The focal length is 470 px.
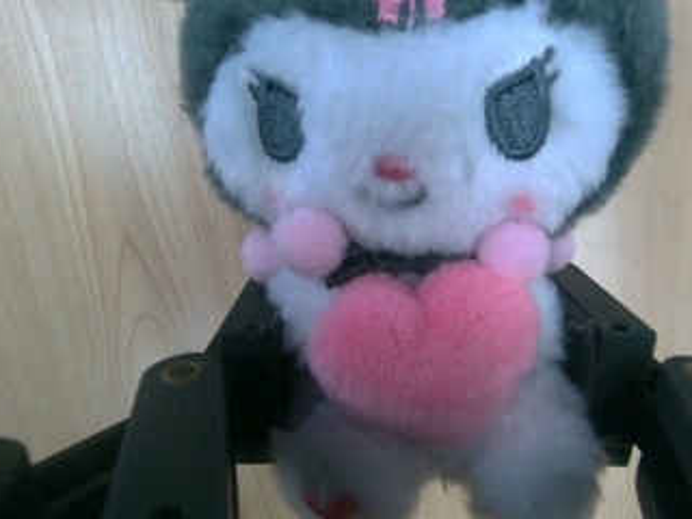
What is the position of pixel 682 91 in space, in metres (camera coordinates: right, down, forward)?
(0.113, -0.057, 0.151)

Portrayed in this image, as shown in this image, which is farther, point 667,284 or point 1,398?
point 1,398

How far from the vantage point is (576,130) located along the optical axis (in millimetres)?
59

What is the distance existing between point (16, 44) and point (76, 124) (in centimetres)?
3.3

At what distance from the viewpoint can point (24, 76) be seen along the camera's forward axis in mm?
170

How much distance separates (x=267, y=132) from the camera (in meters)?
0.063

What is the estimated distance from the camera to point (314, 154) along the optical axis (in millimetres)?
62

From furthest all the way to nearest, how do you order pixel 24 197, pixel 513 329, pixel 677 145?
pixel 24 197 > pixel 677 145 > pixel 513 329

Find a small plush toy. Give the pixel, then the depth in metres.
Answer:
[405, 206], 0.062 metres

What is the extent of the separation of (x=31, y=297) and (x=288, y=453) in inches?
6.15

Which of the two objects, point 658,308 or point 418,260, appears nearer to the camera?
point 418,260

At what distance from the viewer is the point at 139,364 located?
18.5 centimetres

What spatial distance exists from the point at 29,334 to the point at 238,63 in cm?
17.4

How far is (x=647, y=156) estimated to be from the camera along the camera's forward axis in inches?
6.12

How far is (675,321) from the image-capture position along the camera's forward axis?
0.538 feet

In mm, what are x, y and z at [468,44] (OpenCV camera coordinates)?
(15, -26, 56)

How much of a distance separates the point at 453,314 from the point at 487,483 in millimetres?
25

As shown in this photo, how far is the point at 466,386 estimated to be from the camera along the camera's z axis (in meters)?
0.059
